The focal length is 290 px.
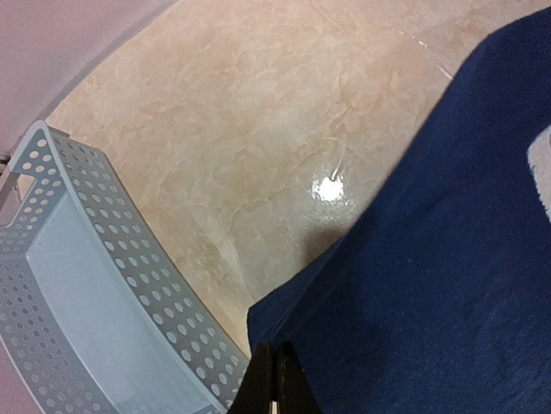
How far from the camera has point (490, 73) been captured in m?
0.182

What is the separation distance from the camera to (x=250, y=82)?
0.240 m

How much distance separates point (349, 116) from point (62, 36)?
32.7 cm

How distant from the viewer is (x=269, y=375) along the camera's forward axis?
0.233 ft

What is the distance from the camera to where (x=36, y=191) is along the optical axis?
232mm

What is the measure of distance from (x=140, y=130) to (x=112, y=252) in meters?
0.134

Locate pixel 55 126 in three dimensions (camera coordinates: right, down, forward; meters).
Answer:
(-0.270, -0.094, 0.286)

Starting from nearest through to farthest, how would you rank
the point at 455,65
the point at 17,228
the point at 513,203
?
the point at 513,203 < the point at 455,65 < the point at 17,228

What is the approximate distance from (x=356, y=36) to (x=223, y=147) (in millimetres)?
154

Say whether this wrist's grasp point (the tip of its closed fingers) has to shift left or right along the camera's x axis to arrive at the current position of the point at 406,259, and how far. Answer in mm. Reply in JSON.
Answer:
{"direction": "right", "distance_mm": 98}

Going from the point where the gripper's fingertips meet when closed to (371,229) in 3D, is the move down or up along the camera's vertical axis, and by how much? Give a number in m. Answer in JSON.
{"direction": "up", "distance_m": 0.033}

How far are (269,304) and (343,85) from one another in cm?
18.7

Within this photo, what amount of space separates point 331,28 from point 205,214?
0.199 metres

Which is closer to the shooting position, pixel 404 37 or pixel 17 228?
pixel 404 37

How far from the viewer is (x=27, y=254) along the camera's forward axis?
0.280m

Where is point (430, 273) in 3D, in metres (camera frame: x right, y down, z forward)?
(0.117, 0.053, 0.193)

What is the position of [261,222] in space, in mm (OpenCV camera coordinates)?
(-9, 15, 231)

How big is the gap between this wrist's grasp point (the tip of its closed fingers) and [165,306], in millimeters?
120

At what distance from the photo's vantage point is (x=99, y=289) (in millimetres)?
256

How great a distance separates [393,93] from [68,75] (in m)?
0.379

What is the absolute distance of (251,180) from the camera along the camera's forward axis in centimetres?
23.4

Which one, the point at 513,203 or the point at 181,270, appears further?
the point at 181,270

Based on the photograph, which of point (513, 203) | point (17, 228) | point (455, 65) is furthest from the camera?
point (17, 228)

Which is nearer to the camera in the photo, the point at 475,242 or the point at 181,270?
the point at 475,242

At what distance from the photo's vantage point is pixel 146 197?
25.2 cm

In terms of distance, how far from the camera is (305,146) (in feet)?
0.747

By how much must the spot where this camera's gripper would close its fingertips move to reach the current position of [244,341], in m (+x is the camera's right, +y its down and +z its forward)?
(-0.024, 0.064, 0.135)
